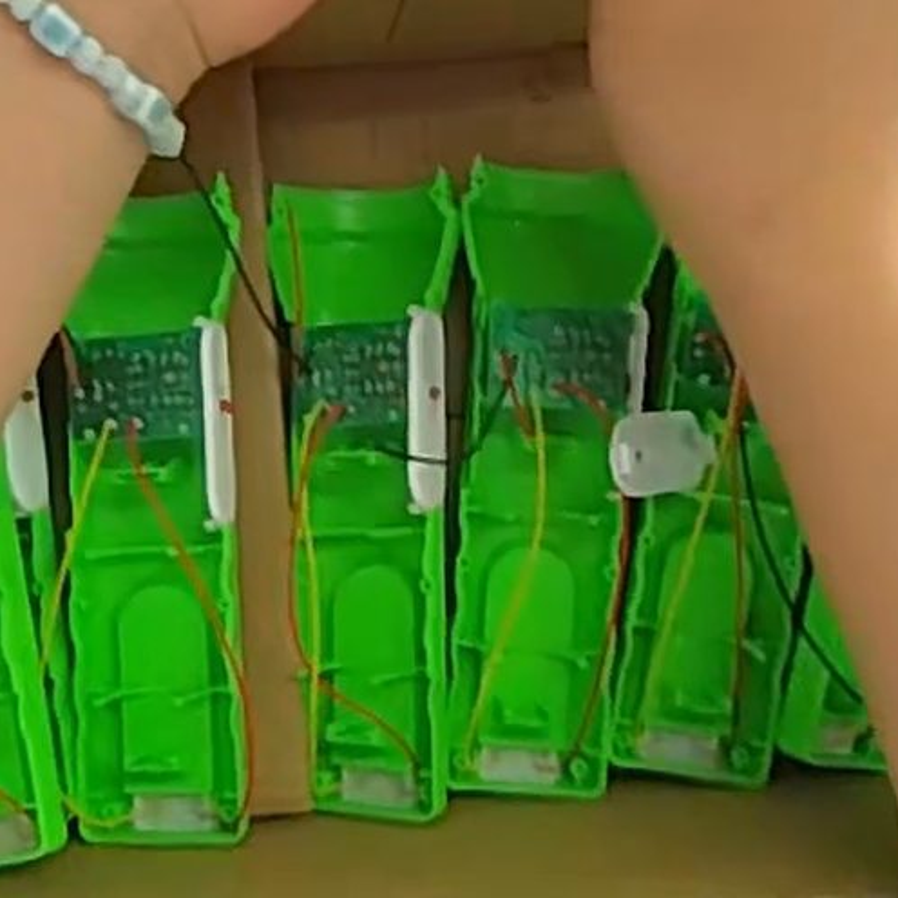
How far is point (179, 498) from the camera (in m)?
0.334
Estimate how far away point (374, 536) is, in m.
0.339
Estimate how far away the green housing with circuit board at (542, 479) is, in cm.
35.7
